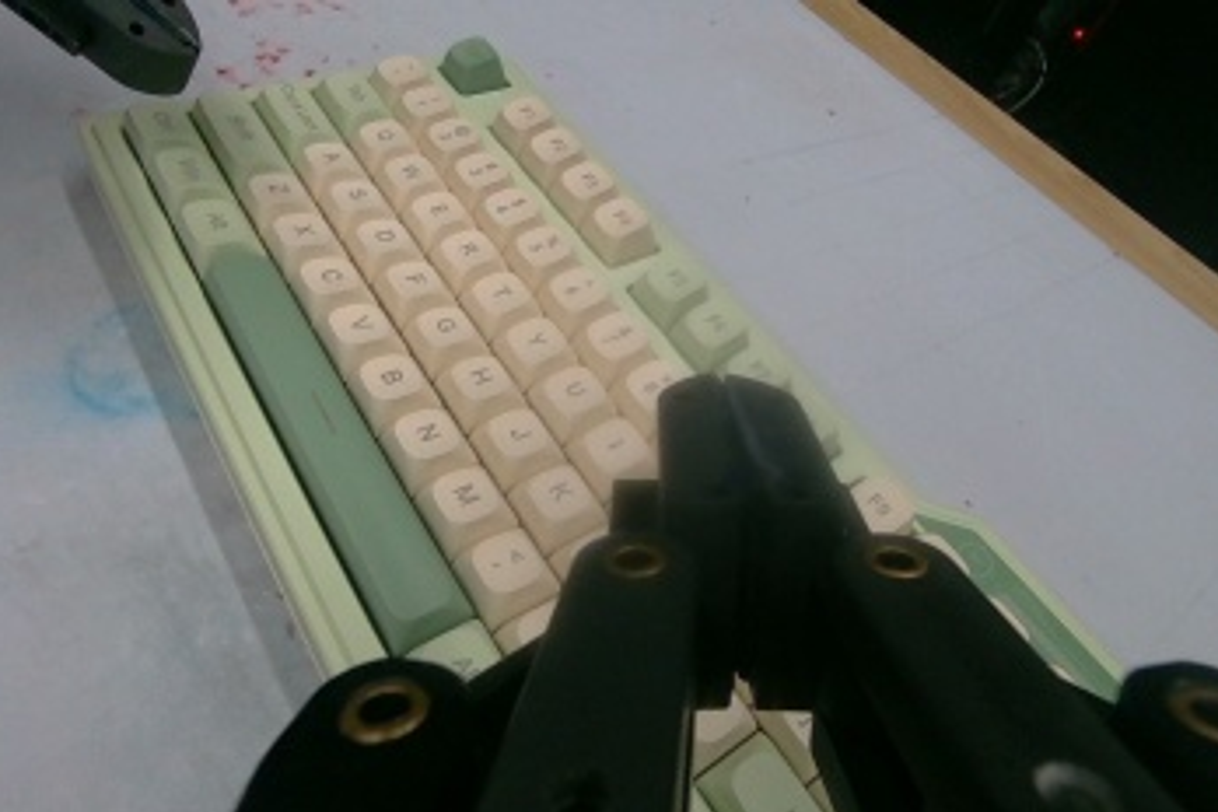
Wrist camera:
<question>For the longest reach from an image edge to the green space bar, should the arm enter from the right or left edge?
1: right
2: left</question>
<answer>1</answer>
<question>Which side of the green space bar would you tap to send it away from the middle of the picture, right or left?
1: right
2: left</question>
<answer>1</answer>
